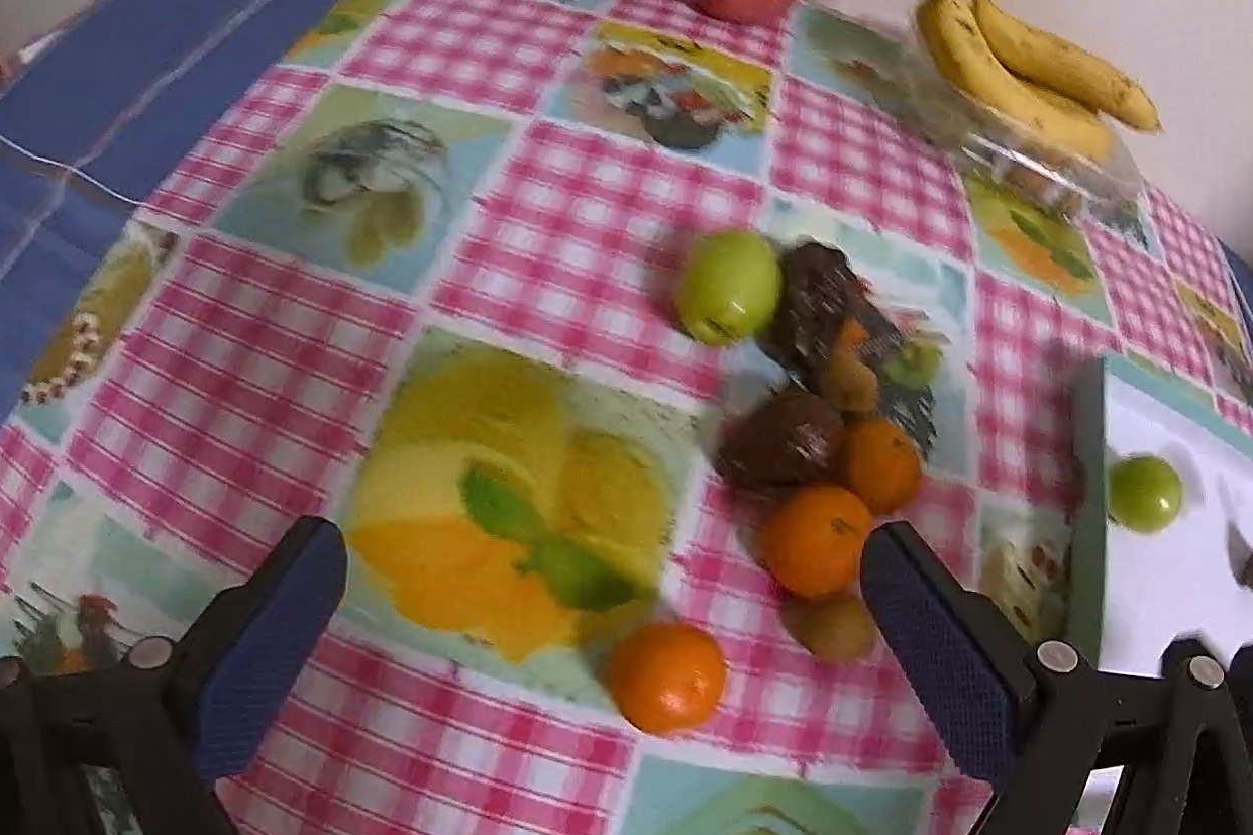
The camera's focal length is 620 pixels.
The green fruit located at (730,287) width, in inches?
1.6 in
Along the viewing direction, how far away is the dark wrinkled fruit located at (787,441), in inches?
7.9 in
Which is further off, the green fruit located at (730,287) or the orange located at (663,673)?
the green fruit
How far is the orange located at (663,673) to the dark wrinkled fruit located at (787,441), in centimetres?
8.7 cm
